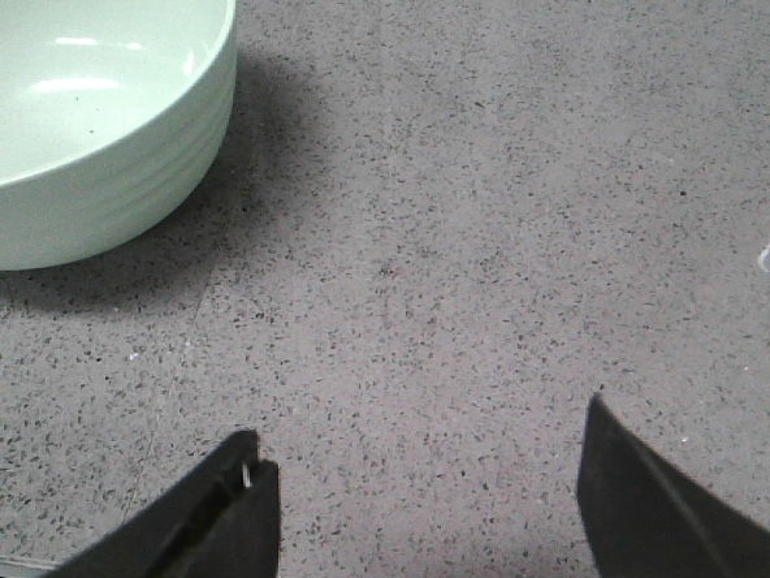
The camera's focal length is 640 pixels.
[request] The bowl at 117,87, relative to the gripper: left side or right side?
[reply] left
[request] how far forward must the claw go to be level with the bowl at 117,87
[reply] 270 mm
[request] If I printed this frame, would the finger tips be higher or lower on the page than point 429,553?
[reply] higher
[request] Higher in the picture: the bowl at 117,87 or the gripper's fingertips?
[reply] the bowl at 117,87
